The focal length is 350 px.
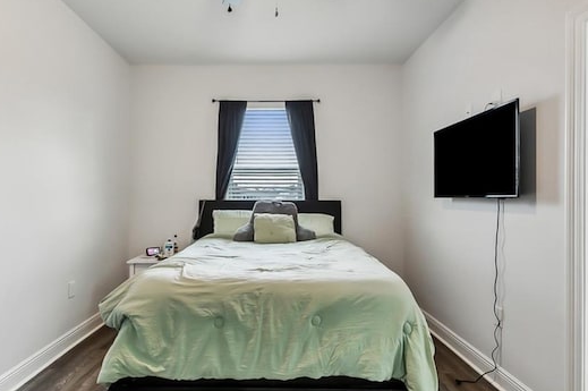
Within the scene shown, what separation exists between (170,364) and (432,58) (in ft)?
10.3

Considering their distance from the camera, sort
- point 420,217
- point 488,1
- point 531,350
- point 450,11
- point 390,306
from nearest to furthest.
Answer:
1. point 390,306
2. point 531,350
3. point 488,1
4. point 450,11
5. point 420,217

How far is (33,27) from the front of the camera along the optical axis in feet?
7.32

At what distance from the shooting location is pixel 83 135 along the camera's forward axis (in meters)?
2.84

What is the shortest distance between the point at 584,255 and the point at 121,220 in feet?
12.1

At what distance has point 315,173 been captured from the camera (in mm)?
3823

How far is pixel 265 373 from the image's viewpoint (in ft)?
5.15

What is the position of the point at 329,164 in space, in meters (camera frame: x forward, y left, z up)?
(3.90, -0.38, 0.34)

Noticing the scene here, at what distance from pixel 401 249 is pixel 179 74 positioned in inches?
124

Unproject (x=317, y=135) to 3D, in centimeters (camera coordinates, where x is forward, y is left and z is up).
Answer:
(390, -26, 67)

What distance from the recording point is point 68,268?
104 inches

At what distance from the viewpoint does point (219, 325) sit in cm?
159

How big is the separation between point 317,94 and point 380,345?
9.63 ft

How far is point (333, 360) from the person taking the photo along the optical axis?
1571mm

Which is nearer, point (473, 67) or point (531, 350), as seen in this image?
point (531, 350)

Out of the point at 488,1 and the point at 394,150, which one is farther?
the point at 394,150

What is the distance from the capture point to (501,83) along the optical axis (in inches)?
89.0

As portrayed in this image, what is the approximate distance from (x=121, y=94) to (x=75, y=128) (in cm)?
100

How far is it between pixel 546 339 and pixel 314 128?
2.70 meters

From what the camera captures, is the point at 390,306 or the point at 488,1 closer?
the point at 390,306

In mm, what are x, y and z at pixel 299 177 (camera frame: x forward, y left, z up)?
(3899, -55, 202)

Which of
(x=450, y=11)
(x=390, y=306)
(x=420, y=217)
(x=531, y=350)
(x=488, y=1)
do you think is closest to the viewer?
(x=390, y=306)

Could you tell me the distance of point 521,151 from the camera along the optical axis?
6.87 feet
